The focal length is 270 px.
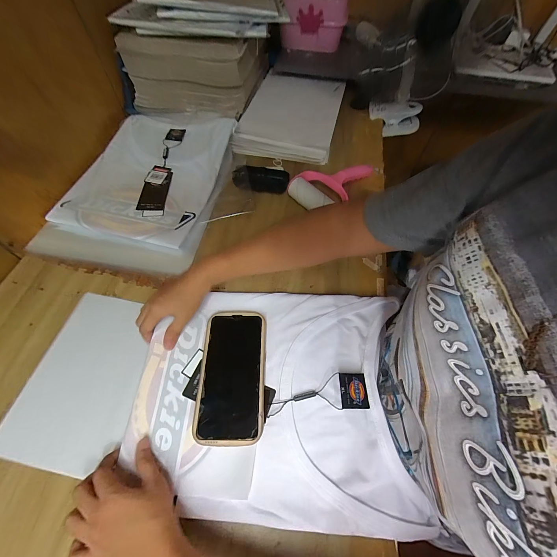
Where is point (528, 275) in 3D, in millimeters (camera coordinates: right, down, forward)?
(154, -2, 164)

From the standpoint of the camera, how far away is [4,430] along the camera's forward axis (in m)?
0.323

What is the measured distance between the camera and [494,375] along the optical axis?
0.567ft

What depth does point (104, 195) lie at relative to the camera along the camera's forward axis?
0.501 metres

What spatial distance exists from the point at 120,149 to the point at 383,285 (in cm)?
59.0

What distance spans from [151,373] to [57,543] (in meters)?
0.177

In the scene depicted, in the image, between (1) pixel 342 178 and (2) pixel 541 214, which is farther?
(1) pixel 342 178

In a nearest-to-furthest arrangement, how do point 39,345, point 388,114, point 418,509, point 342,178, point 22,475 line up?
point 418,509
point 22,475
point 39,345
point 342,178
point 388,114

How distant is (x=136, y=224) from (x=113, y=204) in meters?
0.071

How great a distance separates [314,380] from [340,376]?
0.119 feet

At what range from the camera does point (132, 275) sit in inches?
17.19

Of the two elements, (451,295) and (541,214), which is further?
(451,295)

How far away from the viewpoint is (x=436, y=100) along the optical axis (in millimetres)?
670

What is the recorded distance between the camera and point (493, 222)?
0.182 m

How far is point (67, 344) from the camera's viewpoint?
0.384 metres

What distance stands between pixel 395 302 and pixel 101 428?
1.376 ft

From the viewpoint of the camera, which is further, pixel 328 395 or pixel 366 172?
pixel 366 172

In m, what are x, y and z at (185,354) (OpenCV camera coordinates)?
(-0.125, 0.103, 0.358)

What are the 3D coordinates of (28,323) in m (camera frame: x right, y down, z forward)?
(-0.370, 0.066, 0.394)

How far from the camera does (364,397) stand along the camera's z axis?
12.52 inches

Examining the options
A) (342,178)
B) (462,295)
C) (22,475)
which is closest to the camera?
(462,295)

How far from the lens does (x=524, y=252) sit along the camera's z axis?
0.541 feet

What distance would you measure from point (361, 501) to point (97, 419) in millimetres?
325
